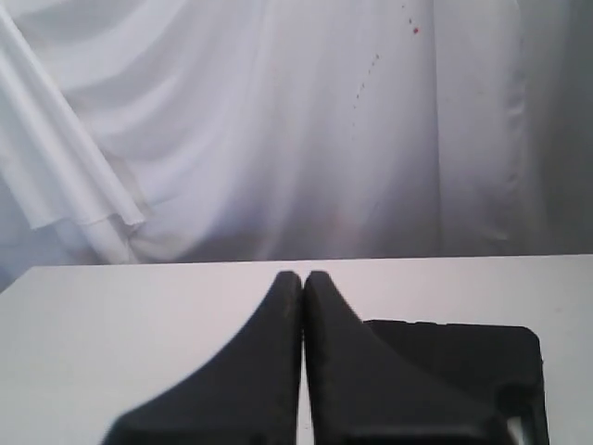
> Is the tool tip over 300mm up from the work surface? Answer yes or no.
yes
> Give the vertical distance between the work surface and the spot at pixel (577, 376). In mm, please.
0mm
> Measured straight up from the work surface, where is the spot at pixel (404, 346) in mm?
50mm
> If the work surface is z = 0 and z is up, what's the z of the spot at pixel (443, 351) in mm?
51mm
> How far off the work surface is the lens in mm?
498mm
